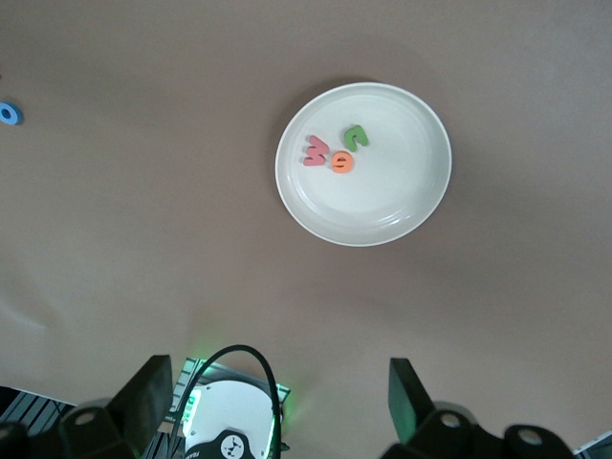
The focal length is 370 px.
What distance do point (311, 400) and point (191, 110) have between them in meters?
0.541

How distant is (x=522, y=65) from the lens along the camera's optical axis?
0.376 meters

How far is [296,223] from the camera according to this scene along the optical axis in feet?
1.609

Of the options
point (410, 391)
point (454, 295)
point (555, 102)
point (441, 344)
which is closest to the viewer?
point (410, 391)

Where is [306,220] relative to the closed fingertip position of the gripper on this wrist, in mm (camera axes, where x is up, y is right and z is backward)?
(73, 8, -305)

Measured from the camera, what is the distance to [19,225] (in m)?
0.519

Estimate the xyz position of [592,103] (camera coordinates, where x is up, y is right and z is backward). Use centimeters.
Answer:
(13.6, 30.3, -39.1)

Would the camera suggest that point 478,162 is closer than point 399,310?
Yes

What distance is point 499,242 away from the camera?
1.593 ft

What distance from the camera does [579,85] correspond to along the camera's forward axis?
15.06 inches

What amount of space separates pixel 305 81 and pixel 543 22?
23.9 cm

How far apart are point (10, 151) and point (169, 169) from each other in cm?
20.3

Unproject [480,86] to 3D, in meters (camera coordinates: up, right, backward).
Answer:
(0.153, 0.182, -0.388)

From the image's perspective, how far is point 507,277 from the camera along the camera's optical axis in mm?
514

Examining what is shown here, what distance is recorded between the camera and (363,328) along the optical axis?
0.580 metres

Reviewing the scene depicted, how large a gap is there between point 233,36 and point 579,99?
370 millimetres

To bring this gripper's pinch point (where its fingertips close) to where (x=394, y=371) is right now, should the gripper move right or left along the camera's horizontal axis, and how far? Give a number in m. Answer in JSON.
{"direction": "right", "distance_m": 0.043}

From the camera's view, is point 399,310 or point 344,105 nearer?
point 344,105

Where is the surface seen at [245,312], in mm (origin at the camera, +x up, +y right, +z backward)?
(-127, -99, -579)

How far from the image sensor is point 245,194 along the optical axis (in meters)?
0.473

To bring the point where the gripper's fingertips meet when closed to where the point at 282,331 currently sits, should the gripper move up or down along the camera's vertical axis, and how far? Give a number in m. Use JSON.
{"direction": "down", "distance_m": 0.102}

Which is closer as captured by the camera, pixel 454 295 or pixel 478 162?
pixel 478 162

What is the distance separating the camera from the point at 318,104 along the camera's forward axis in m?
0.393

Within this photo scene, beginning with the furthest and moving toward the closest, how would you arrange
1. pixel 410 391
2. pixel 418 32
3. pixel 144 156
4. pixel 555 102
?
pixel 144 156 → pixel 555 102 → pixel 418 32 → pixel 410 391

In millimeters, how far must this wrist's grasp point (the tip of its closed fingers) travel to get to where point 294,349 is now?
472

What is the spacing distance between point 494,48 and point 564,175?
0.581 ft

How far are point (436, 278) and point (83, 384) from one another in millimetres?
679
